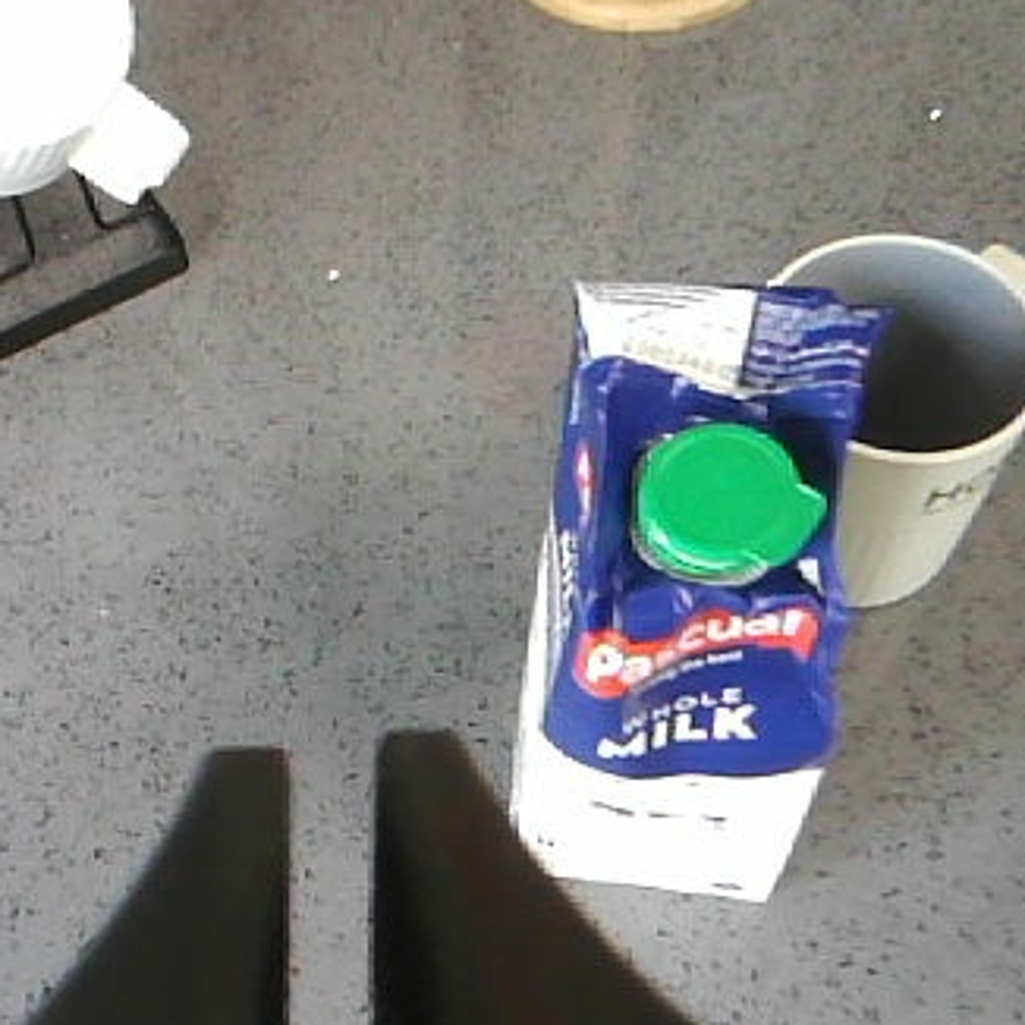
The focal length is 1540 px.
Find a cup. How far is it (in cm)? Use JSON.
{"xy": [919, 407], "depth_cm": 50.7}
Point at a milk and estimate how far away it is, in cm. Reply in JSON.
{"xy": [699, 592], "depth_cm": 32.0}
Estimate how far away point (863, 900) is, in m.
0.460
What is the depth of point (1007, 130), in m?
0.618
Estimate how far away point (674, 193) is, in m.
0.620
